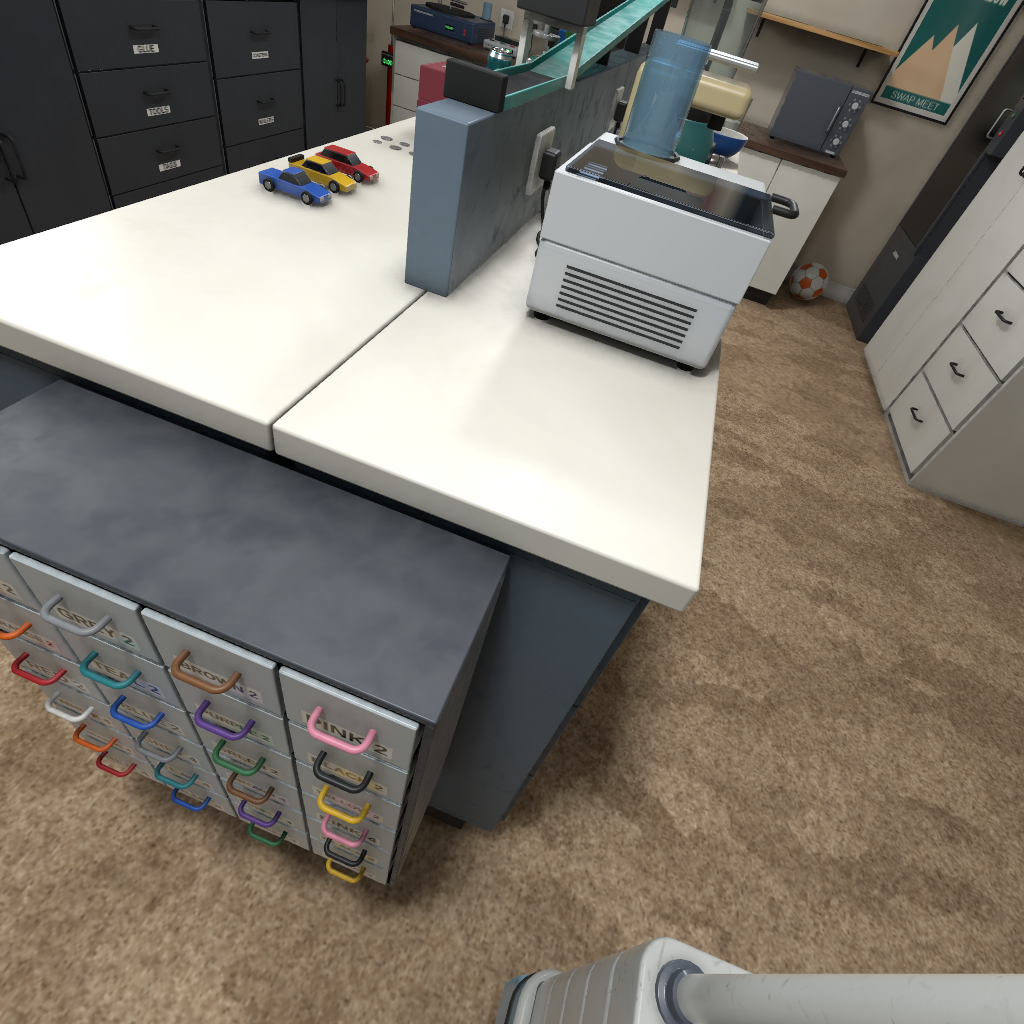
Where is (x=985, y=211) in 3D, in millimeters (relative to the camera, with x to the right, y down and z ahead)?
(2109, -1338, 2472)

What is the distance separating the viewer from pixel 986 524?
2.221 meters

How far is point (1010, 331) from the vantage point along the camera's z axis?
79.22 inches

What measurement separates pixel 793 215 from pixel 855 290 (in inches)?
145.65

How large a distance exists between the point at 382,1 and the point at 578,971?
473.4 cm

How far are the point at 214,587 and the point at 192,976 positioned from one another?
85.4cm

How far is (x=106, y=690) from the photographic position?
0.562 metres

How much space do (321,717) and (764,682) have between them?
136.0cm

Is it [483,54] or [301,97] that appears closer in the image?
[301,97]

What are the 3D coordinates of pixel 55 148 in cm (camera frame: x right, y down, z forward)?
(-144.7, -115.2, 176.0)

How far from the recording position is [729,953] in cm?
103.7

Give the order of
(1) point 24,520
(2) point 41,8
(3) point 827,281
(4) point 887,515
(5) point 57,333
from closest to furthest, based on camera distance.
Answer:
(1) point 24,520 < (5) point 57,333 < (2) point 41,8 < (4) point 887,515 < (3) point 827,281

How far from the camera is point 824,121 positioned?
2.877 meters

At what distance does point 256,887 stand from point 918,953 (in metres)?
1.278

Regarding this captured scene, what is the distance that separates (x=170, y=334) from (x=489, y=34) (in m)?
3.760

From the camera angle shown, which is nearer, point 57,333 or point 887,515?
point 57,333

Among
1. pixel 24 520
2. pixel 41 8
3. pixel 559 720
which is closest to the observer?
pixel 24 520

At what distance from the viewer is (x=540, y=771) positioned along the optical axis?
1.195m

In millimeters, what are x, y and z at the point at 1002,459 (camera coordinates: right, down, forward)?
(1869, -200, 2115)

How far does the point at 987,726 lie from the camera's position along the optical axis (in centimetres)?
152.5

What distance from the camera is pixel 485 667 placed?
2.115 ft

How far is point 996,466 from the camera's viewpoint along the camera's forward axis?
213.8cm

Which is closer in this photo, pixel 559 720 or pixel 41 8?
pixel 559 720
